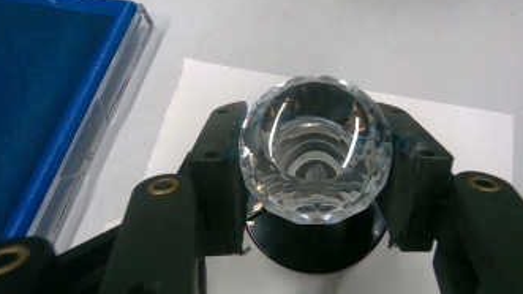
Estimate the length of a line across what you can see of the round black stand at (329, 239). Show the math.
Physical size ≈ 4.2 cm
Edges: (256, 244), (380, 237)
Size in the image = √((380 − 256)² + (244 − 237)²) = 124 px
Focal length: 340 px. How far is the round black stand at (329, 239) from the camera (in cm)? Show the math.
Depth = focal length × physical size ÷ size in the image = 340 × 4.2 ÷ 124 = 11.5 cm
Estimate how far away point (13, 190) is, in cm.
12.9
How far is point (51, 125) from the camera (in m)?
0.138
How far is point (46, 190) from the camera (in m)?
0.129
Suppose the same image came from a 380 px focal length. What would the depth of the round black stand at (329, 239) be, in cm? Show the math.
Depth = focal length × physical size ÷ size in the image = 380 × 4.2 ÷ 124 = 12.9 cm
